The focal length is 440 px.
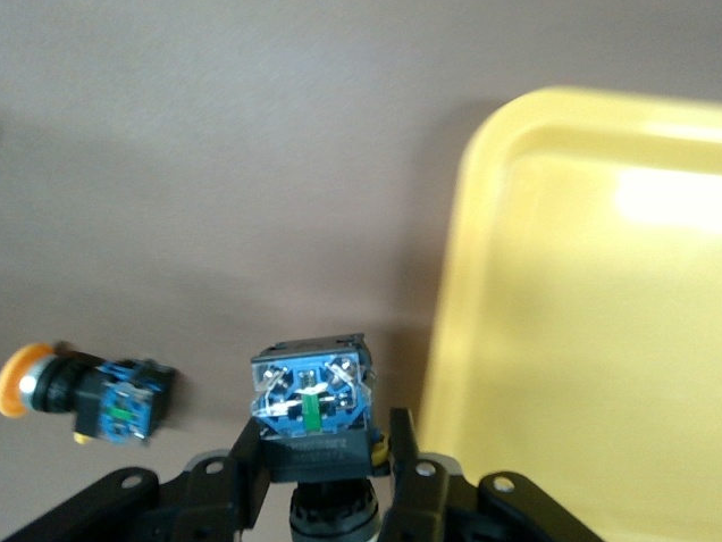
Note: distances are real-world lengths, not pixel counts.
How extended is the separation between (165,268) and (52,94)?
0.333 feet

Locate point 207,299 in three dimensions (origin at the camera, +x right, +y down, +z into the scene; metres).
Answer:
(-0.082, 0.015, 0.235)

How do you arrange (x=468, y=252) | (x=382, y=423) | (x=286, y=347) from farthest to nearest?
(x=382, y=423), (x=468, y=252), (x=286, y=347)

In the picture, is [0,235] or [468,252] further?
[0,235]

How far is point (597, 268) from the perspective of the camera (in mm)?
221

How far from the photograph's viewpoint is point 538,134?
0.19 meters

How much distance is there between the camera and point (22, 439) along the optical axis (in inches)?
10.15

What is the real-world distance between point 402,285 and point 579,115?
0.365 ft

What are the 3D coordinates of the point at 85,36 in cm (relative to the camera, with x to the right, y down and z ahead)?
(-13.4, -11.4, 21.3)

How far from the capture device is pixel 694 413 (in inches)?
9.14

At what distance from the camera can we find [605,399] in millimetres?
234

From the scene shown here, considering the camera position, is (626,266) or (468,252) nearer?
(468,252)

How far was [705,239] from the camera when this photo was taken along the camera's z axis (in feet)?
0.70

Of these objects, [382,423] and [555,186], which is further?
[382,423]

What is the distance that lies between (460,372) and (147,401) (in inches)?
6.19

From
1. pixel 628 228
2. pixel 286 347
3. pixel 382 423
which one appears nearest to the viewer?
pixel 286 347

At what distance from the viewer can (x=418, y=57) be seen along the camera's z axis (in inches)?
8.16

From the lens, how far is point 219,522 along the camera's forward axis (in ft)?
0.29

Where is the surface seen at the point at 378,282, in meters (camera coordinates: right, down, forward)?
(0.009, 0.006, 0.229)

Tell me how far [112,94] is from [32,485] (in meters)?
0.23

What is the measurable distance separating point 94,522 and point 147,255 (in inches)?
6.33

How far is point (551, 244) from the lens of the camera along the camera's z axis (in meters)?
0.22
